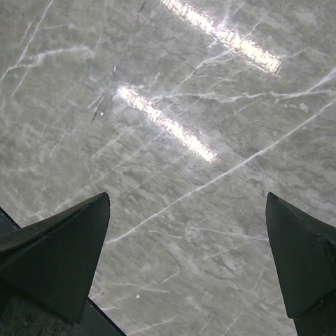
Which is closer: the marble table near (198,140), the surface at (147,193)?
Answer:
the marble table near (198,140)
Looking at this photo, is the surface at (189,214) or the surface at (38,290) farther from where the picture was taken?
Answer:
the surface at (189,214)
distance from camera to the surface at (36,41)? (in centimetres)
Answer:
37.5 cm
